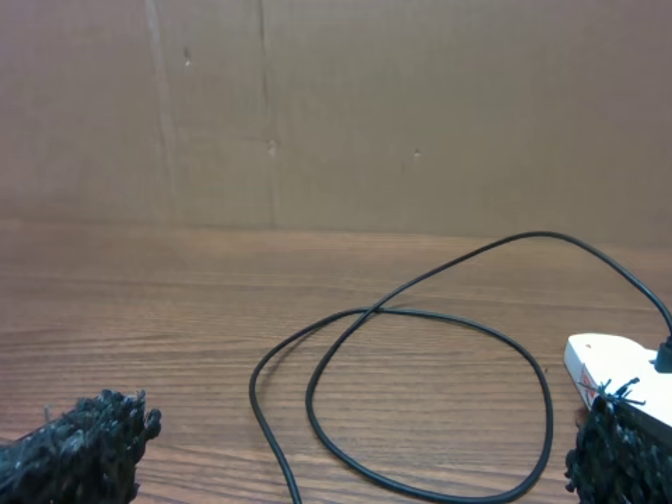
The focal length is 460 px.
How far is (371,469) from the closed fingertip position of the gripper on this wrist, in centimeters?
22.9

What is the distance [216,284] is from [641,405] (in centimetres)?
41.2

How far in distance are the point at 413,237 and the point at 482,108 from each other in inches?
7.41

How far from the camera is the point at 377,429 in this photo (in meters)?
0.33

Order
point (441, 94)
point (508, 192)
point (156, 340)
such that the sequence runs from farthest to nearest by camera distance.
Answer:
1. point (508, 192)
2. point (441, 94)
3. point (156, 340)

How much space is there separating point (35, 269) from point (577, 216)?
68.5 centimetres

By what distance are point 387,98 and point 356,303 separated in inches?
10.41

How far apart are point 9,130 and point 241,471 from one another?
0.61 m

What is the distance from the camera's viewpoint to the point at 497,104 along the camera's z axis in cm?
54.9

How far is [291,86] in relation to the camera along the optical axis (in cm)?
57.5

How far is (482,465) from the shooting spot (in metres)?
0.29

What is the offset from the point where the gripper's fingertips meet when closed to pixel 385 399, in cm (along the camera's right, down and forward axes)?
(3.3, 8.0, 25.6)

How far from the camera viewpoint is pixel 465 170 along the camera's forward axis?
1.929 ft

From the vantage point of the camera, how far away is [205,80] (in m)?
0.59

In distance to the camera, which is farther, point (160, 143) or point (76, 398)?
point (160, 143)

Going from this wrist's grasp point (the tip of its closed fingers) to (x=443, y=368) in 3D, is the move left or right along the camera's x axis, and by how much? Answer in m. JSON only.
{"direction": "right", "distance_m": 0.085}

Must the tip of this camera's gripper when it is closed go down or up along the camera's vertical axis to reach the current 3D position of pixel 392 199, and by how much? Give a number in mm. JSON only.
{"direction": "up", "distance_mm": 106}

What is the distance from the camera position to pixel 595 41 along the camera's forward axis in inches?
19.87

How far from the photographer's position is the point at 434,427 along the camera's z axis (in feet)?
1.07

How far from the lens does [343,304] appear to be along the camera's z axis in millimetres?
474

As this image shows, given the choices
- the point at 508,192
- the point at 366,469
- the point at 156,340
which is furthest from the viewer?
the point at 508,192

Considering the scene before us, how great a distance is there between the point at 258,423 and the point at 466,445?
14.9cm

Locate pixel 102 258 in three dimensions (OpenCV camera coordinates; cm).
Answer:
(-28.7, 0.8, 58.2)

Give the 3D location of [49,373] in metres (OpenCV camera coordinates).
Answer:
(-0.236, 0.100, 0.391)

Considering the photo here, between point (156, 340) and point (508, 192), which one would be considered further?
point (508, 192)

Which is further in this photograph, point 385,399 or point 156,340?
point 156,340

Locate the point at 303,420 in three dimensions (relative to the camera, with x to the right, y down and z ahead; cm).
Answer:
(-2.3, 12.4, 33.5)
